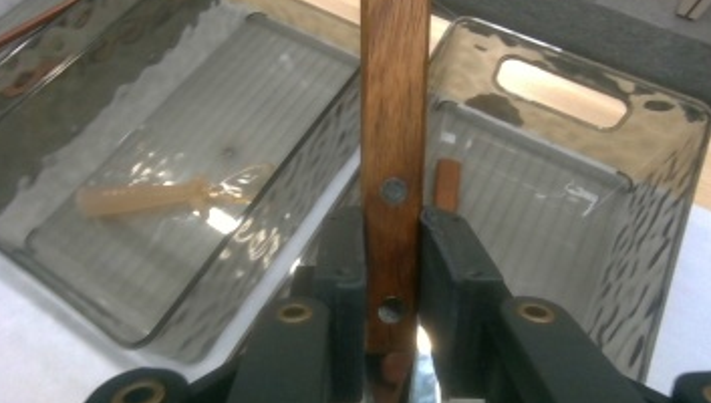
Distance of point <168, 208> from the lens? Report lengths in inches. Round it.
12 inches

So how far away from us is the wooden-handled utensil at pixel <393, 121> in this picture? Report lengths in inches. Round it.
3 inches

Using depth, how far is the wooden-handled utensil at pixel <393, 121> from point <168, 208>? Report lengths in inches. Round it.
10 inches

